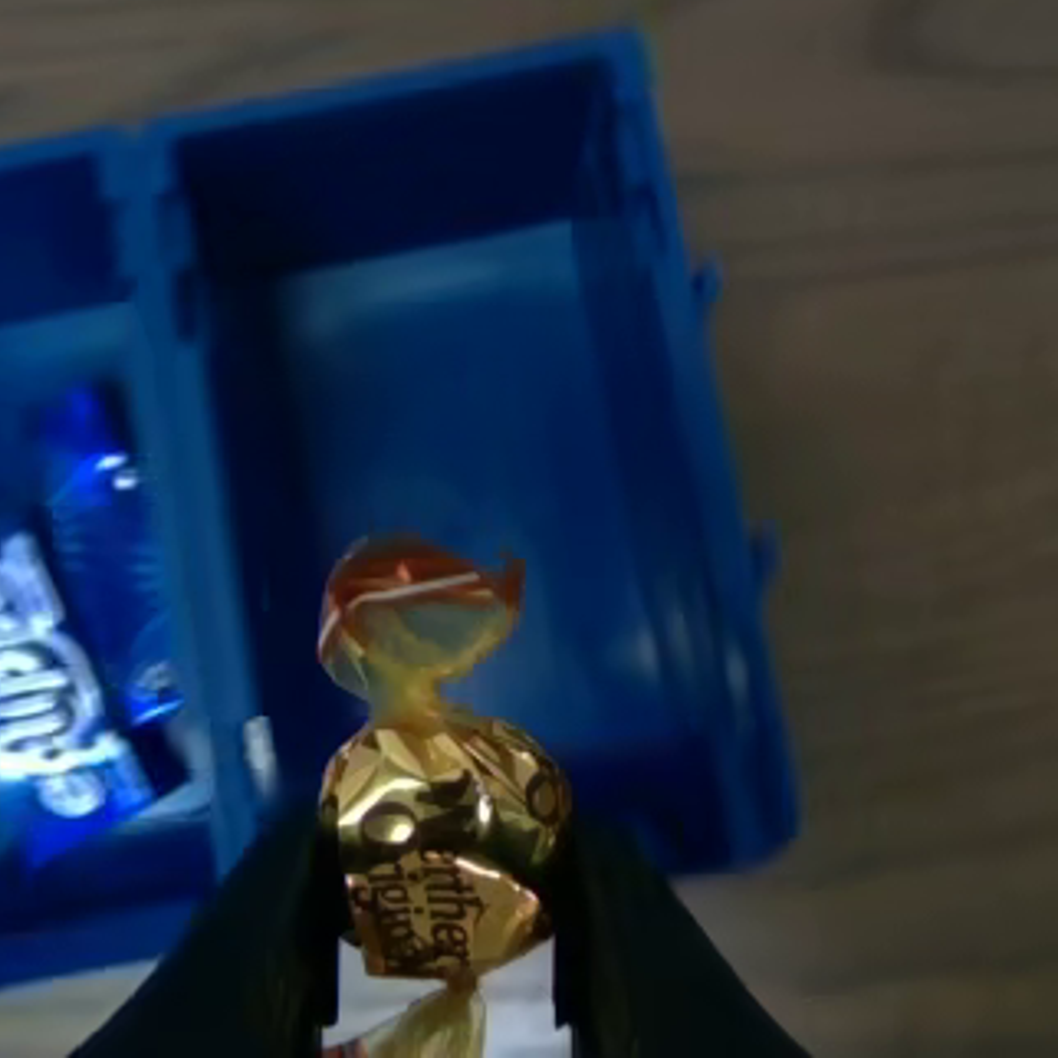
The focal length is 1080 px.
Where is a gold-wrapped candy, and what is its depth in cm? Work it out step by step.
Location: (448, 790)
Opposite edges: (323, 800), (566, 795)
Span in the image = sqrt((566 - 323)^2 + (800 - 795)^2) = 243 px
Actual span ≈ 2.1 cm
Distance = focal length * actual span / span in the image = 1080 * 2.1 / 243 = 9.3 cm
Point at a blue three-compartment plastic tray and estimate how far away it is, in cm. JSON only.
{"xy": [366, 280], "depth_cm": 28.4}
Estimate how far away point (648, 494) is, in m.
0.248
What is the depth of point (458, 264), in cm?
28.4
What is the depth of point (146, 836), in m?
0.255
